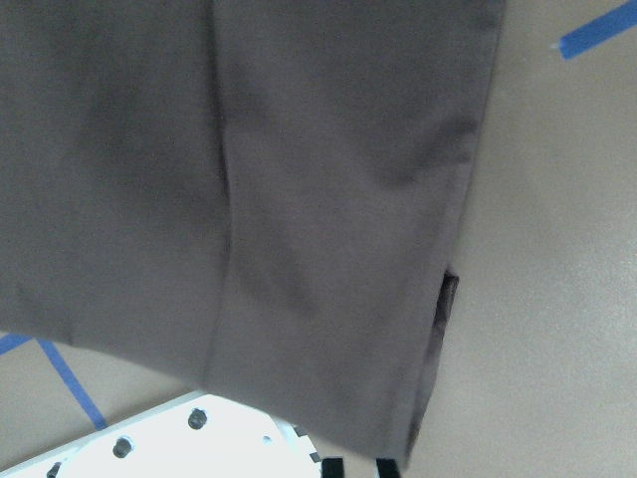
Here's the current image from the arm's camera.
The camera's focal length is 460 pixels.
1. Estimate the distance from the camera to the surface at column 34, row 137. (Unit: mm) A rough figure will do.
258 millimeters
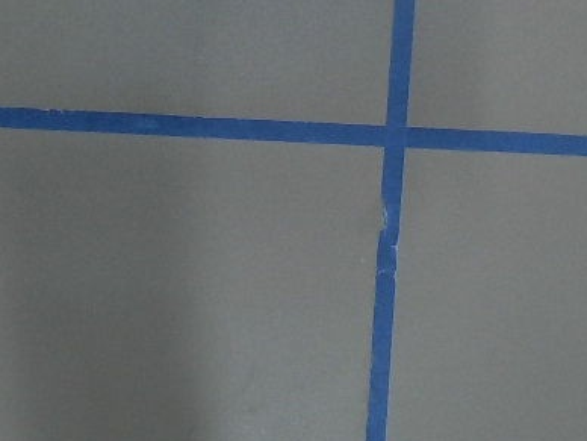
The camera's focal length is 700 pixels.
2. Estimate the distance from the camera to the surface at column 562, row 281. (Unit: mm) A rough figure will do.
354 millimeters
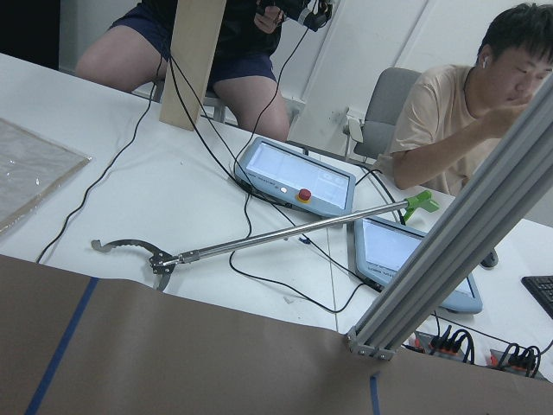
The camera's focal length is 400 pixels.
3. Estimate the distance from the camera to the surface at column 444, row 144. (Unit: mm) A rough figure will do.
1046 millimeters
